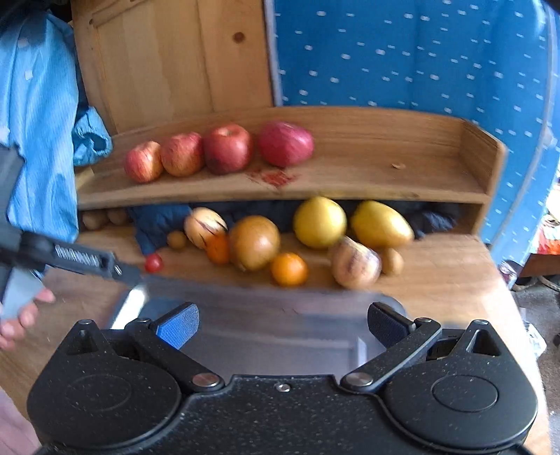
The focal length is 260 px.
[request] Check: the point at (467,345) nearer than 39 millimeters to camera? True or false?
[reply] false
[request] Depth check: which is nearer the camera, the point at (287,307) or the point at (396,141)?
[reply] the point at (287,307)
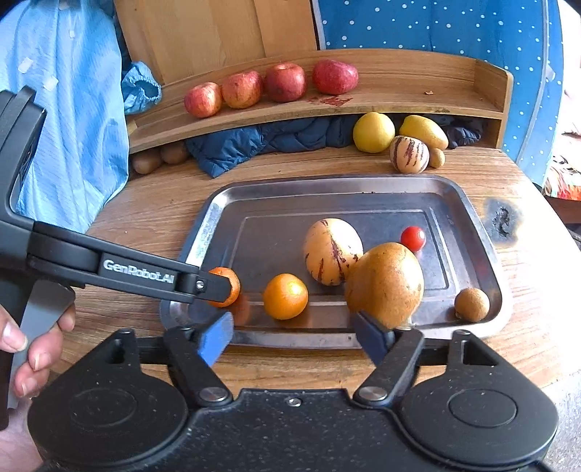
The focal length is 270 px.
[request] Check: the point at (298,192) nearer than 200 millimeters to camera? True or false?
[reply] false
[request] Depth check: which is nearer the camera, the point at (166,282) or the point at (101,60)?
[reply] the point at (166,282)
